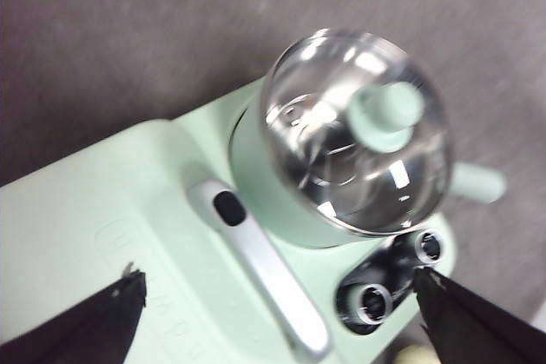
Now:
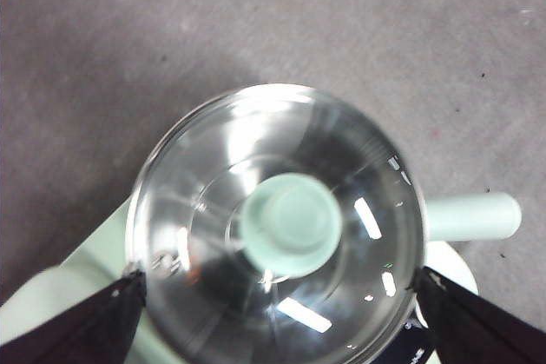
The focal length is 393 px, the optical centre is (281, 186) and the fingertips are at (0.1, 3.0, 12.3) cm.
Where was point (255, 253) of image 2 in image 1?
[358, 124]
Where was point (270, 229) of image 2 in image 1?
[376, 109]
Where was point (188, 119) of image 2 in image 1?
[316, 36]
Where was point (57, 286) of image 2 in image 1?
[166, 133]
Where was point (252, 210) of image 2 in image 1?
[359, 99]
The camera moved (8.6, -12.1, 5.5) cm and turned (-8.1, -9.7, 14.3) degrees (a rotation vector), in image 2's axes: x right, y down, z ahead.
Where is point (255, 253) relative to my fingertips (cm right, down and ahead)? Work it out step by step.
Same point in image 1: (358, 124)
Lens distortion: small
With the camera's turn undone = (358, 124) rotated by (8.1, 9.7, -14.3) degrees = (407, 34)
Shift in y = 34 - 253 = -219 px
Pixels from centre = 34 - 186 = -152 px
Depth = (focal length * move down - pixels from centre * move ahead) / shift = (393 * (-12.1) - (-152) * 5.5) / (-219) = (-4755.3 - (-836)) / (-219) = -3919.3 / (-219) = 17.9 cm
Right of the camera = (x - centre x) * depth / focal length = (255 - 281) * 17.9 / 393 = -1.2 cm
Down from the camera = (y - centre y) * depth / focal length = (253 - 186) * 17.9 / 393 = 3.1 cm
Offset = (right, down, depth) - fingertips = (-1.2, 3.1, 17.9) - (0.1, 3.0, 12.3) = (-1.3, 0.1, 5.6) cm
Would closing now pinch that exact spot? no
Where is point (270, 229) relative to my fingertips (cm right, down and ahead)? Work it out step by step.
Same point in image 1: (376, 109)
Lens distortion: small
With the camera's turn undone = (376, 109) rotated by (8.1, 9.7, -14.3) degrees = (423, 11)
Shift in y = 11 - 229 = -218 px
Pixels from centre = 11 - 186 = -175 px
Depth = (focal length * move down - pixels from centre * move ahead) / shift = (393 * (-12.1) - (-175) * 5.5) / (-218) = (-4755.3 - (-962.5)) / (-218) = -3792.8 / (-218) = 17.4 cm
Right of the camera = (x - centre x) * depth / focal length = (270 - 281) * 17.4 / 393 = -0.5 cm
Down from the camera = (y - centre y) * depth / focal length = (229 - 186) * 17.4 / 393 = 1.9 cm
Offset = (right, down, depth) - fingertips = (-0.5, 1.9, 17.4) - (0.1, 3.0, 12.3) = (-0.6, -1.1, 5.1) cm
Would closing now pinch that exact spot? no
